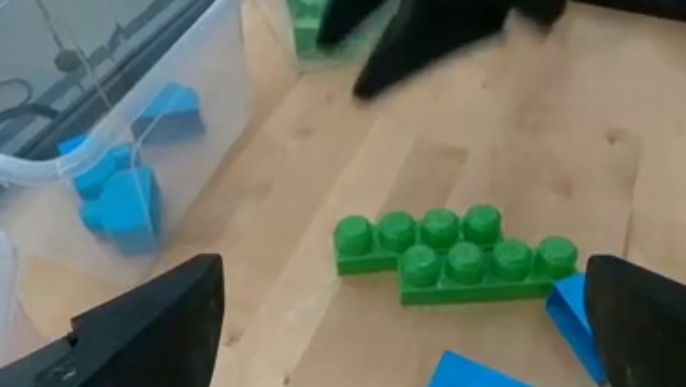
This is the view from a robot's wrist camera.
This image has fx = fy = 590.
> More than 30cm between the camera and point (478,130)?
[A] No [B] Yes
[B] Yes
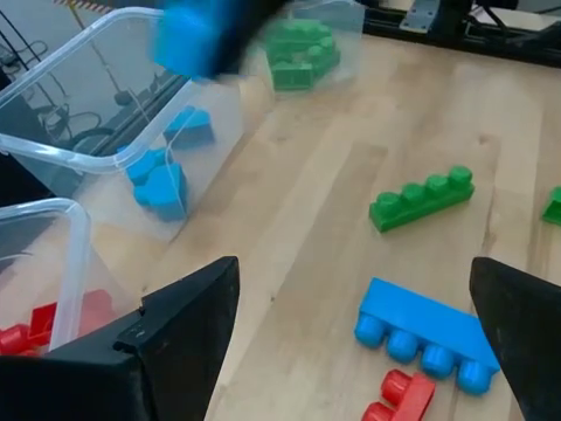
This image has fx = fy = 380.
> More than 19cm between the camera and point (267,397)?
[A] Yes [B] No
[A] Yes
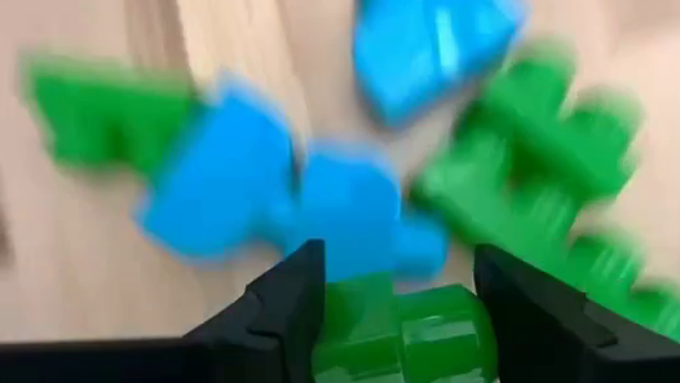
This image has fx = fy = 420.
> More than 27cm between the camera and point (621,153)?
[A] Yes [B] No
[B] No
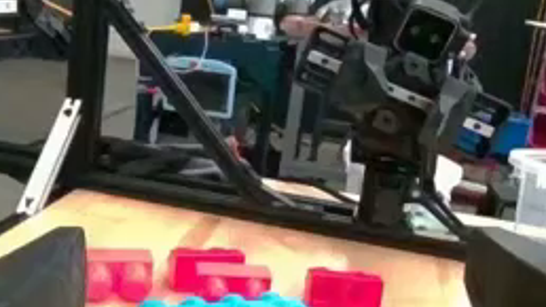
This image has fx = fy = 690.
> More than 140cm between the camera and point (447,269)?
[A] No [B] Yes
[A] No
